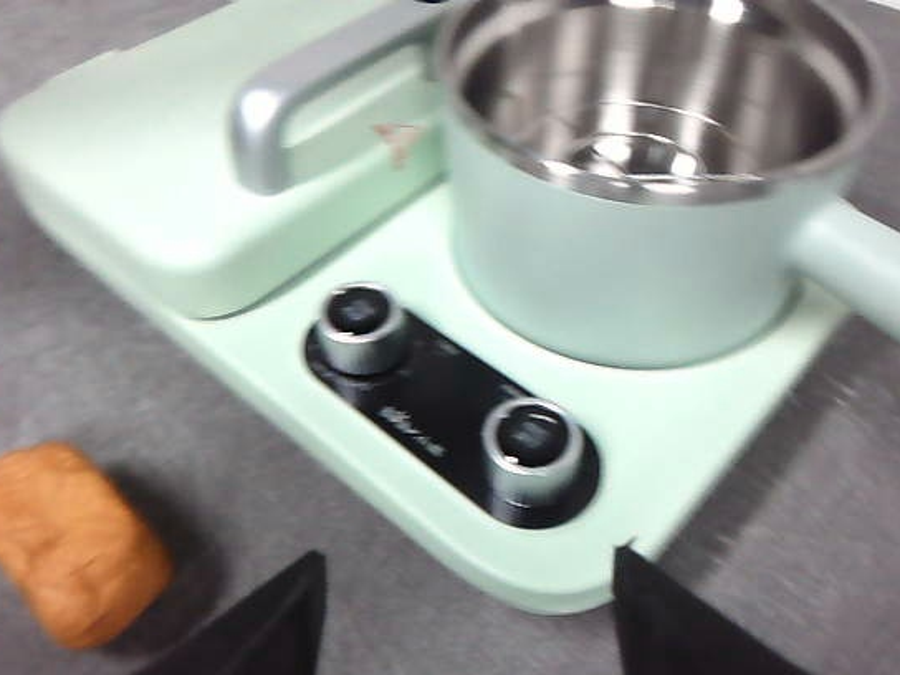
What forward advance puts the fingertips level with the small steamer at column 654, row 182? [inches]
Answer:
The small steamer at column 654, row 182: 5.1 in.
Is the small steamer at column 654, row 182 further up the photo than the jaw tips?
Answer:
Yes.
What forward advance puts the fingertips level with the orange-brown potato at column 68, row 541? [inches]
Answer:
The orange-brown potato at column 68, row 541: 4.7 in.
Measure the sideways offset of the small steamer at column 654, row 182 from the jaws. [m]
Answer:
0.056 m right to line up with the small steamer at column 654, row 182.
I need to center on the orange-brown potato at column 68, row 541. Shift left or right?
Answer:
Hmm, left.
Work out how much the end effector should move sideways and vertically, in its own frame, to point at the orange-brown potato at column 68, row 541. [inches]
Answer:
The sideways and vertical offset from the gripper's axis to the orange-brown potato at column 68, row 541 is 5.5 in left and 2.7 in down.
